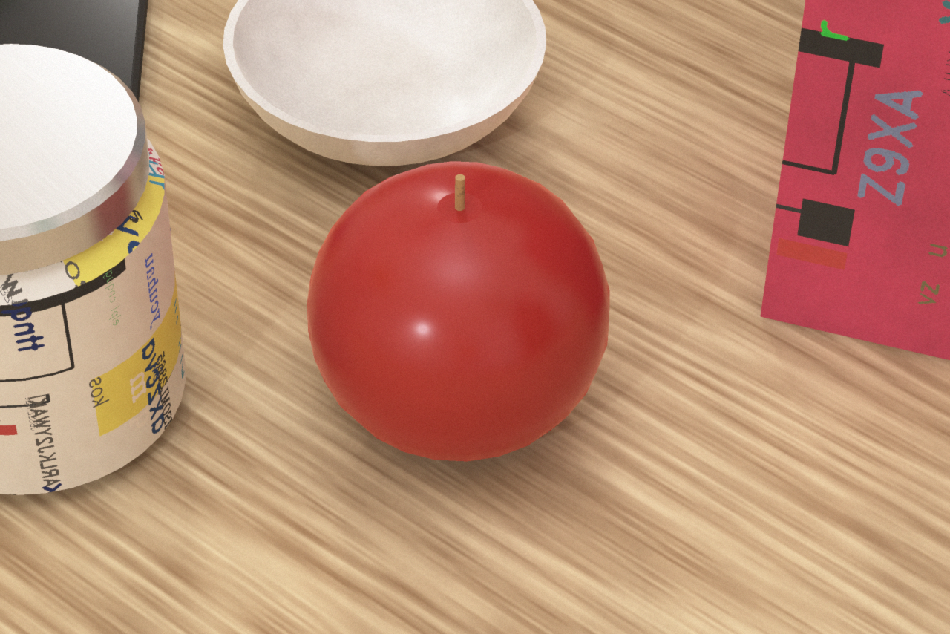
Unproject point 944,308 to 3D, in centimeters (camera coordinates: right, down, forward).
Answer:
(13.1, -0.2, 63.8)

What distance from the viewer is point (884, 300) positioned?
25.29 inches

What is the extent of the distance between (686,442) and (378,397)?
9.5 centimetres

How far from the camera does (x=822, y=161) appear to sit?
0.61 meters

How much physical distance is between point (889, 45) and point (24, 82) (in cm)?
22.0

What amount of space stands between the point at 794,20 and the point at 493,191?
0.21 metres

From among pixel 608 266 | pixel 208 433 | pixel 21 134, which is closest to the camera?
pixel 21 134

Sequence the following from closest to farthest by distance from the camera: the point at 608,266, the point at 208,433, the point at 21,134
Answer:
1. the point at 21,134
2. the point at 208,433
3. the point at 608,266

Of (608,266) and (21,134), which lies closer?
(21,134)

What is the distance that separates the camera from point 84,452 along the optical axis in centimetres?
59.9

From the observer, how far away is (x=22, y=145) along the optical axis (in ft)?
1.86

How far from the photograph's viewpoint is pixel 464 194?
0.59 m

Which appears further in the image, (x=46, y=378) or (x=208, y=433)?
(x=208, y=433)

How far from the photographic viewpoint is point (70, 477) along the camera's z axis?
1.978 ft

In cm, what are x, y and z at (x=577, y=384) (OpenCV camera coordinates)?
(2.6, 1.8, 59.3)

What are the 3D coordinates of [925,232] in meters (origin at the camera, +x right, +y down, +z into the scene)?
(0.122, -0.023, 0.621)

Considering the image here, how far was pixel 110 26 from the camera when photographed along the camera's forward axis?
74.1cm

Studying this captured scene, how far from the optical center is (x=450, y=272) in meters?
0.57

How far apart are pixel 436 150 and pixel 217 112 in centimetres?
8.4

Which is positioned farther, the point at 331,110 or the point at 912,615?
the point at 331,110

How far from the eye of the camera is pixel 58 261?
55.5cm

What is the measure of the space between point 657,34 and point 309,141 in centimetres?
13.9

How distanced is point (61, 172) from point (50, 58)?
0.04 m
